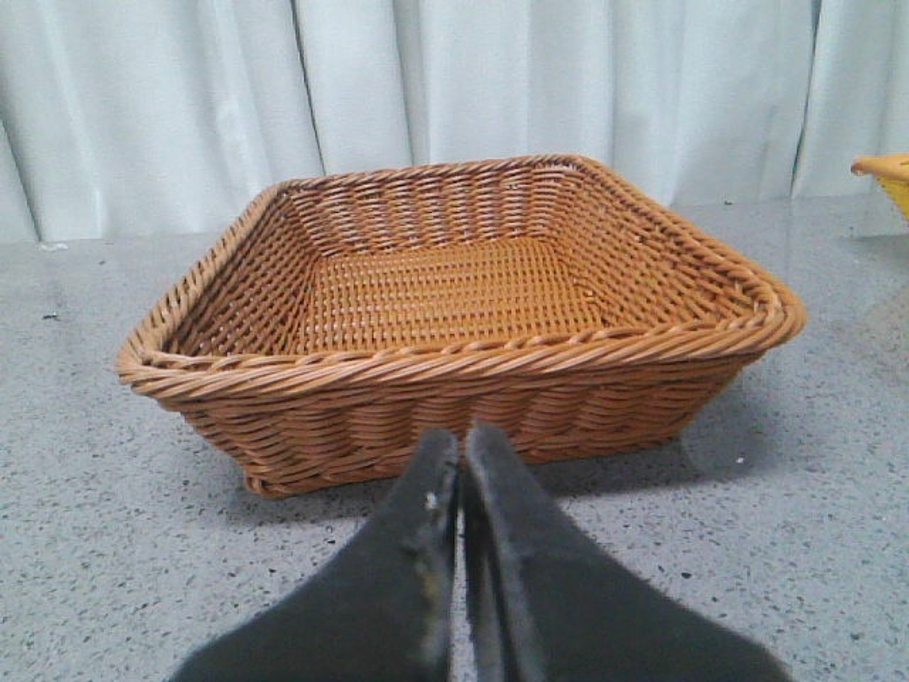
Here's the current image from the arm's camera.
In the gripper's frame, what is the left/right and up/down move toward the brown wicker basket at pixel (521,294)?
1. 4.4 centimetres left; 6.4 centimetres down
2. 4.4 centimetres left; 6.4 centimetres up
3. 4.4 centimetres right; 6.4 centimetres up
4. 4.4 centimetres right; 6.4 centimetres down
4. 4.4 centimetres right; 6.4 centimetres down
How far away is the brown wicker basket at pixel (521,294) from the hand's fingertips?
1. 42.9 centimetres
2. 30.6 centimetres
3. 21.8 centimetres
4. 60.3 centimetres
2. 30.6 centimetres
